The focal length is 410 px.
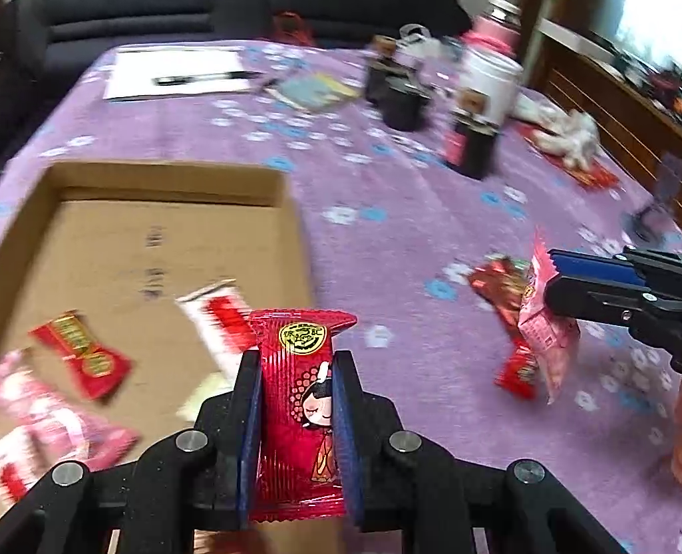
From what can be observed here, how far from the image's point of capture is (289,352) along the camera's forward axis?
113 millimetres

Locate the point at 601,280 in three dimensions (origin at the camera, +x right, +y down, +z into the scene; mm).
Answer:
(117, 3, 156)

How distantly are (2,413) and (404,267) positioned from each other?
30.2 centimetres

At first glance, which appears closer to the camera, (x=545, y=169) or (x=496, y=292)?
(x=496, y=292)

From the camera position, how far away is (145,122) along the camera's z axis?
0.393 meters

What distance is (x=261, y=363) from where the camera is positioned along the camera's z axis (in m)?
0.111

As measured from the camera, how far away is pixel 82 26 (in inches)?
39.78

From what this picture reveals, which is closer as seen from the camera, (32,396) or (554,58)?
(32,396)

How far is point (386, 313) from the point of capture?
0.288 metres

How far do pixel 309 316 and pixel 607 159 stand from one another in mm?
702

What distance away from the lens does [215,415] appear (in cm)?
8.9

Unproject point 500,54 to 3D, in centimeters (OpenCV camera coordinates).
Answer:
(25.6, -33.5, 52.8)

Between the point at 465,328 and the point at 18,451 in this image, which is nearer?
the point at 18,451

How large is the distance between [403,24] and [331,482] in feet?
5.467

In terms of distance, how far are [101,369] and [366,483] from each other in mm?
183

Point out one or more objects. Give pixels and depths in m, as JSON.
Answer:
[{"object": "pink snack bag", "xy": [547, 329], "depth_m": 0.174}, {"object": "red snack packet", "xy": [302, 415], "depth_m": 0.105}, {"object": "cardboard tray", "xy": [123, 273], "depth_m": 0.254}]

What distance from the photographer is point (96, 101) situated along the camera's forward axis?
16.06 inches

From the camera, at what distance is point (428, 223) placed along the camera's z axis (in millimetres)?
367
